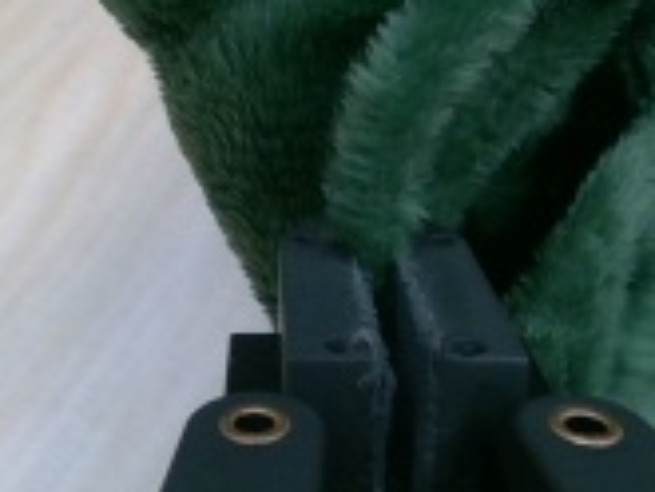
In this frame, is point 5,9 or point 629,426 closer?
point 629,426

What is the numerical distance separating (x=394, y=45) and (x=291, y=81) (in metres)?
0.018

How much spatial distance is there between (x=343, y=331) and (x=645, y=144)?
88 mm

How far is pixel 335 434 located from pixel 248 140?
4.4cm

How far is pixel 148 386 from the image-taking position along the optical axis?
0.218 meters

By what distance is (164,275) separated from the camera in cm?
23.9

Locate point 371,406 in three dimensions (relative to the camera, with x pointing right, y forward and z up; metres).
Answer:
(0.004, 0.080, -0.015)

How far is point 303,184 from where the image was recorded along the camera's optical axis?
0.113 meters

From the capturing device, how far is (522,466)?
0.231ft

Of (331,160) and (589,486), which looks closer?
(589,486)

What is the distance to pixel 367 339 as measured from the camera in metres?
0.082

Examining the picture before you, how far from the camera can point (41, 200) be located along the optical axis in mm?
250

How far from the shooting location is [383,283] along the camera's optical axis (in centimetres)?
9.9

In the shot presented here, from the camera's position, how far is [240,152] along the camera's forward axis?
0.110 meters

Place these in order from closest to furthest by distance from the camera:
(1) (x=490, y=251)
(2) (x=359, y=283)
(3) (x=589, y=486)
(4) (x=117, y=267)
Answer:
(3) (x=589, y=486), (2) (x=359, y=283), (1) (x=490, y=251), (4) (x=117, y=267)

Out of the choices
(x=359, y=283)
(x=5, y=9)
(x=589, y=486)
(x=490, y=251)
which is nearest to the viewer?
(x=589, y=486)

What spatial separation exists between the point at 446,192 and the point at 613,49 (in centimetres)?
5.9

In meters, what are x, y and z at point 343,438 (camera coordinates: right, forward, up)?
(0.001, 0.080, -0.018)

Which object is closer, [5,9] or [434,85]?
[434,85]

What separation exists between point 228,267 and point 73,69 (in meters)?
0.095

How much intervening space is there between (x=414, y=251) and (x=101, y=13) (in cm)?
23.7

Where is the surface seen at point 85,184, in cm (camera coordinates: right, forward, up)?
(-7.3, 25.5, 1.9)

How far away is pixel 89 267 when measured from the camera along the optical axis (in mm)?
238
